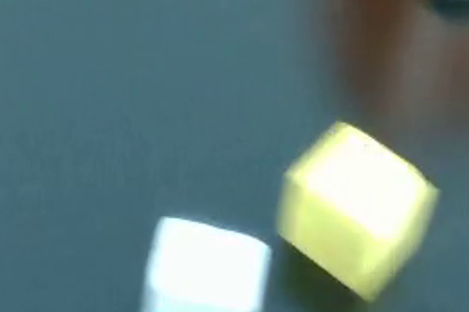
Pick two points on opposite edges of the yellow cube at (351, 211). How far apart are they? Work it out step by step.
Actual size ≈ 4.8 cm
Opposite edges: (313, 261), (394, 155)
Size in pixels = √((394 - 313)² + (261 - 155)²) = 133 px
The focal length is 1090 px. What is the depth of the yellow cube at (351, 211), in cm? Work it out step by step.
Depth = focal length · actual size / size in pixels = 1090 · 4.8 / 133 = 39.3 cm
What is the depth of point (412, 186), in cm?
37.9
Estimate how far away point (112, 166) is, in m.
0.42
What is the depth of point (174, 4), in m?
0.49
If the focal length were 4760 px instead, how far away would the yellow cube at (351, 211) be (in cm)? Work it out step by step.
Depth = focal length · actual size / size in pixels = 4760 · 4.8 / 133 = 171.8 cm
